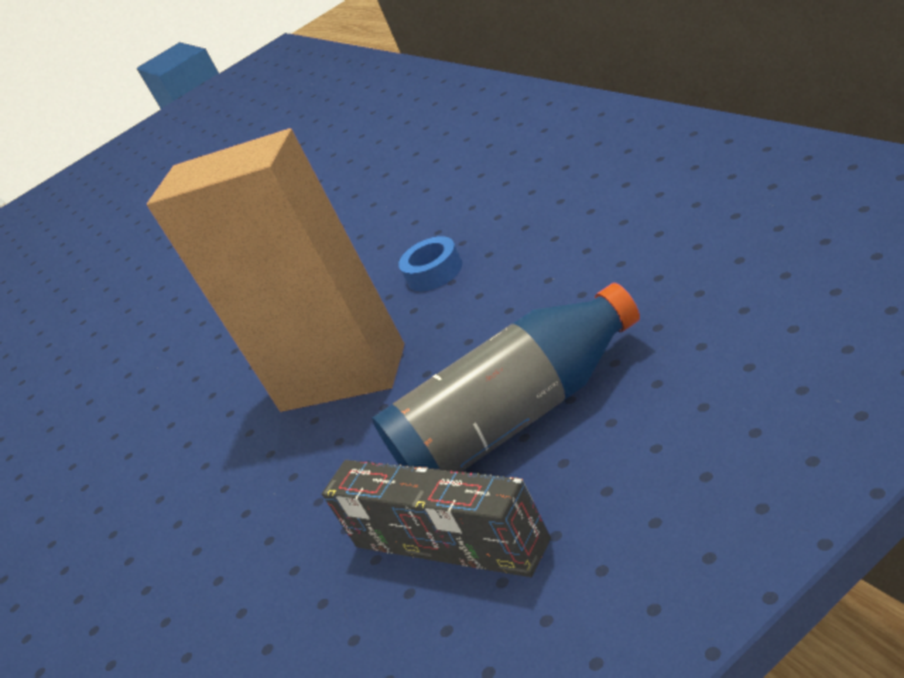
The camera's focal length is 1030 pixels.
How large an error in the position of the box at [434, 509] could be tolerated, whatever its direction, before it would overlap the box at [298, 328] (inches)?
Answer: 5 inches
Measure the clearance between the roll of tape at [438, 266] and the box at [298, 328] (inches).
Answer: 3 inches
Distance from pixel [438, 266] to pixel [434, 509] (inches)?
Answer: 12 inches
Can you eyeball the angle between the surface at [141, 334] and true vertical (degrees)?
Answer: 90 degrees
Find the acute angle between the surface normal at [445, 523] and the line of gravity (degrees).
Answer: 90 degrees
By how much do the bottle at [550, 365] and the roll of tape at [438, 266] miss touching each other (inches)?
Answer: 6 inches
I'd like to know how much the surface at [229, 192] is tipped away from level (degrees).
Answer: 90 degrees
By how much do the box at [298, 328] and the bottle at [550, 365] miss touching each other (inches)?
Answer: 3 inches
